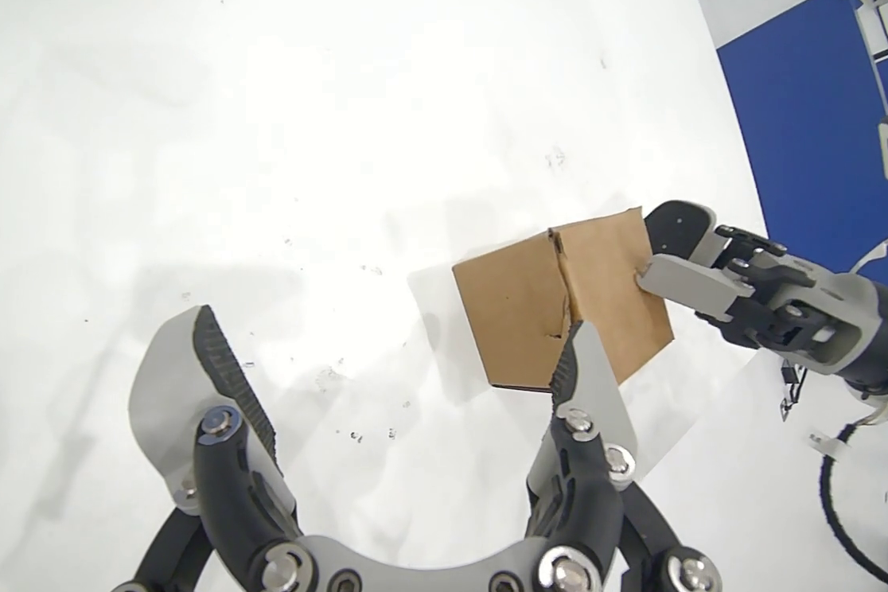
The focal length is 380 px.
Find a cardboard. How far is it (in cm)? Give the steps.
Pixel: (523, 295)
Opposite edges: (472, 333), (641, 291)
Size in pixels = sqrt((641 - 472)**2 + (333 - 291)**2) = 174 px
Real size ~ 9.9 cm
Depth = focal length * real size / size in pixels = 380 * 9.9 / 174 = 21.6 cm
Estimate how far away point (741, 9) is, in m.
2.368
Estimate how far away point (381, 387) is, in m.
0.212
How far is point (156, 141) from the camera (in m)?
0.165
